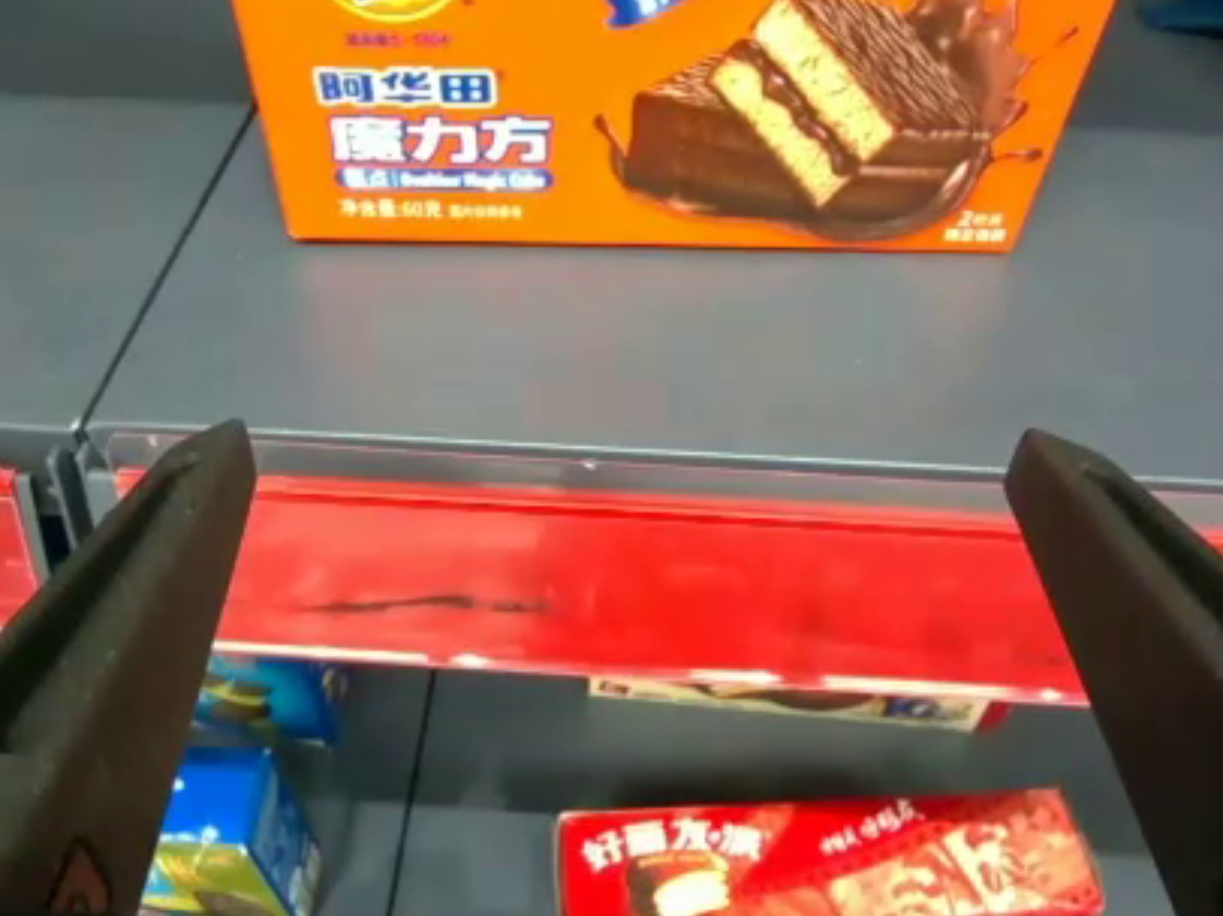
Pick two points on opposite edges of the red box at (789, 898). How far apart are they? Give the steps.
True span ≈ 24.1 cm
Edge pixels: (558, 910), (1100, 882)
Span in the image = sqrt((1100 - 558)^2 + (910 - 882)^2) = 543 px
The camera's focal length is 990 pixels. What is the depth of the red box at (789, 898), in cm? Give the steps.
Distance from the camera = focal length * true span / span in the image = 990 * 24.1 / 543 = 43.9 cm
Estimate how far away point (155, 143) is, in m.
0.266
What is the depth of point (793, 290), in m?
0.227
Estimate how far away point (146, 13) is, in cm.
31.1
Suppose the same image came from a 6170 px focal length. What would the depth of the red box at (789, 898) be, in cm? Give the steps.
Distance from the camera = focal length * true span / span in the image = 6170 * 24.1 / 543 = 273.8 cm
